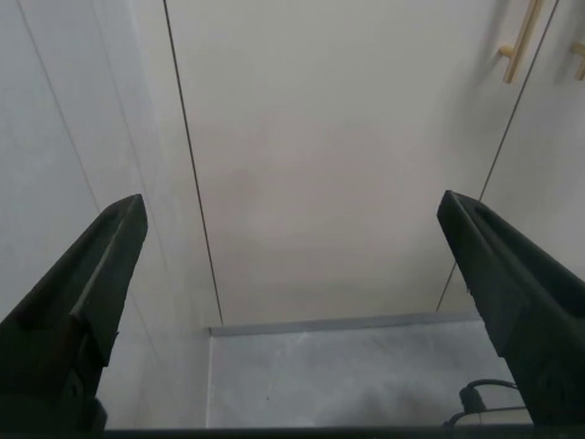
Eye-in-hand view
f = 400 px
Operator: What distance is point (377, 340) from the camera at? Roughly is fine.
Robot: Approx. 0.79 m.
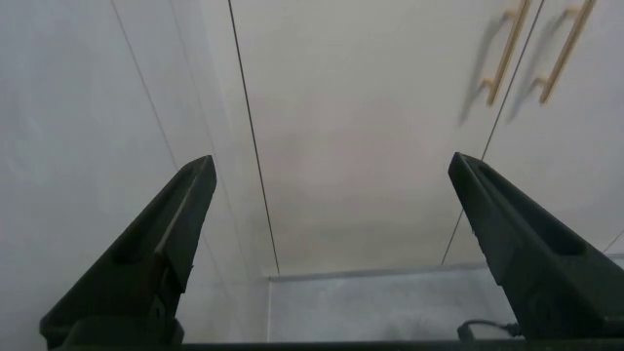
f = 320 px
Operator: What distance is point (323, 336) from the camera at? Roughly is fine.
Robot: Approx. 0.75 m.
